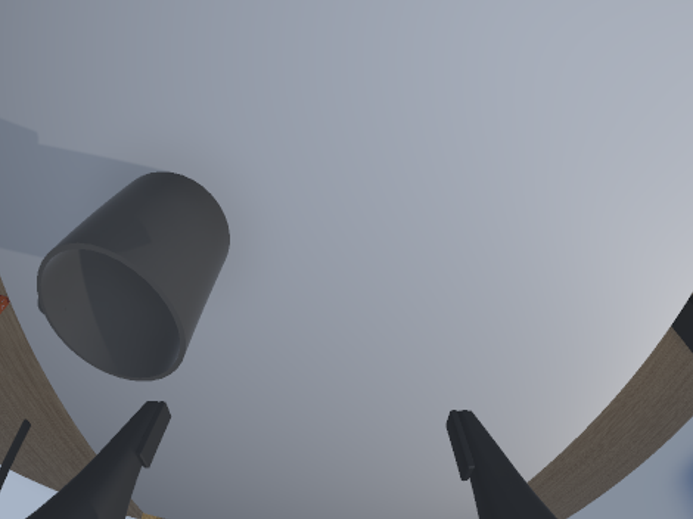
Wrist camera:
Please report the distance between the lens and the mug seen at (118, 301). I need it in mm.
204 millimetres.
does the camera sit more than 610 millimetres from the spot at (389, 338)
Nope.
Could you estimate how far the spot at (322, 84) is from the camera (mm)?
183 millimetres.
